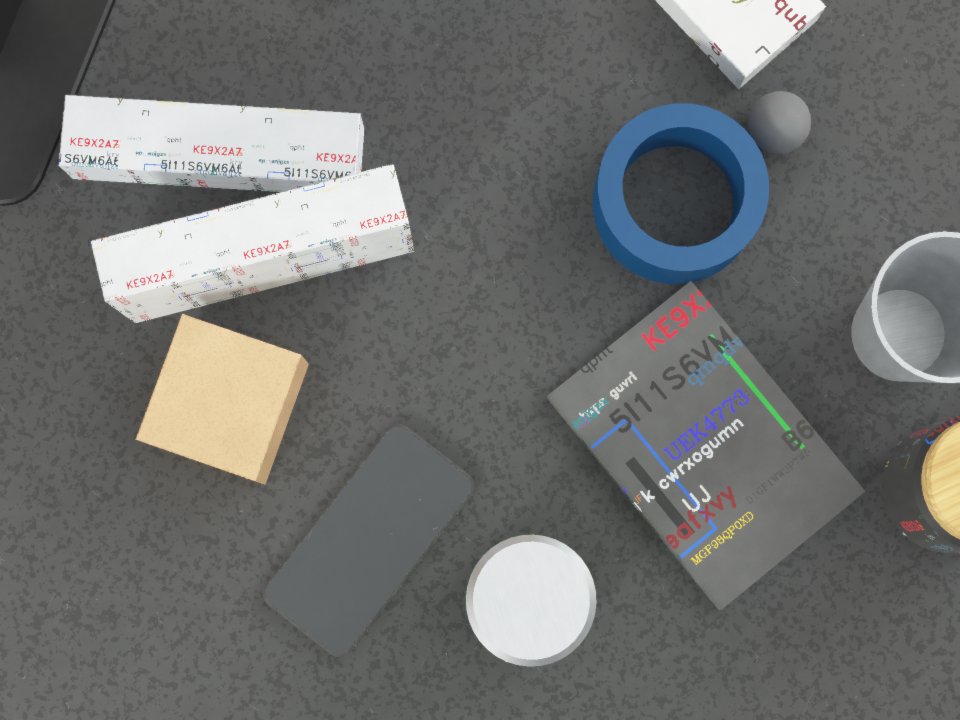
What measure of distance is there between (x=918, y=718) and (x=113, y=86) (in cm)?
65.5

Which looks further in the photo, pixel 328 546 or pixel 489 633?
pixel 328 546

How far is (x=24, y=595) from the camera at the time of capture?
3.434 feet

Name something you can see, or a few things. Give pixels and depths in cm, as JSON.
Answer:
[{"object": "cup", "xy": [913, 313], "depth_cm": 106.6}, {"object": "box", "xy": [254, 245], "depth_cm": 98.3}]

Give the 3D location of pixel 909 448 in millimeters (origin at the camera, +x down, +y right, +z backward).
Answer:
(54, 260, -1008)

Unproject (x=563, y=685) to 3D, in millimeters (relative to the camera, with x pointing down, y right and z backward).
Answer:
(204, 52, -1041)

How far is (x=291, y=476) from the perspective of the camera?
1.056 m

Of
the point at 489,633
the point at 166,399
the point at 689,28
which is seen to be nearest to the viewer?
the point at 489,633

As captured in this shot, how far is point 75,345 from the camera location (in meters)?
1.066

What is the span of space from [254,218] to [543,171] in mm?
203

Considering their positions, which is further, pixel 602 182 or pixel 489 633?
pixel 602 182

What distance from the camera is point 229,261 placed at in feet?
3.221

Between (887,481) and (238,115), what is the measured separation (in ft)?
1.531

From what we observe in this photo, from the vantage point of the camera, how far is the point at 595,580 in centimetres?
104.9

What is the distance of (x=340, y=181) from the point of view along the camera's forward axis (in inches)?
38.89

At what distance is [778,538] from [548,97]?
320mm

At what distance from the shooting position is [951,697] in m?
1.041

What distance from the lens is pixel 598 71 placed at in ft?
3.575
